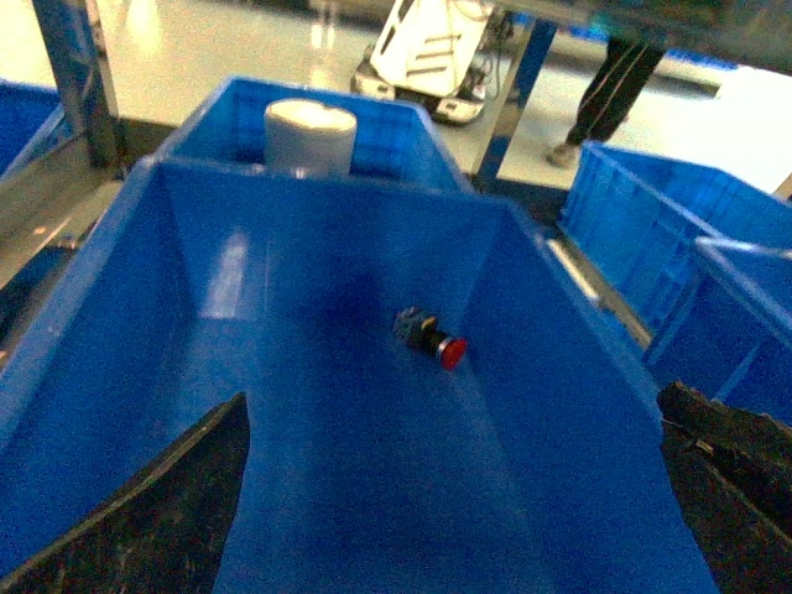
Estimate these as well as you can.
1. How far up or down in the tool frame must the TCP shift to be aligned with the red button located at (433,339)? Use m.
down: 0.235
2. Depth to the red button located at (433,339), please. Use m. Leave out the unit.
0.542
